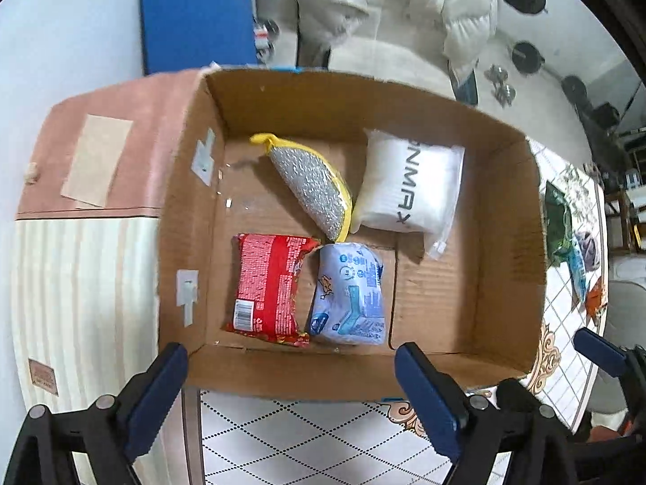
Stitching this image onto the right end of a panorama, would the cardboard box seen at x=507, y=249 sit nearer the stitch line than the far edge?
no

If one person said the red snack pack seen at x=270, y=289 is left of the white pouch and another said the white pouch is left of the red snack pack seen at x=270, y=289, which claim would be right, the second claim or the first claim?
the first claim

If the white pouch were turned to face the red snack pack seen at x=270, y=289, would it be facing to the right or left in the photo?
left

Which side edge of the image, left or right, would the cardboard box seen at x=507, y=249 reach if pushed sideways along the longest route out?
left

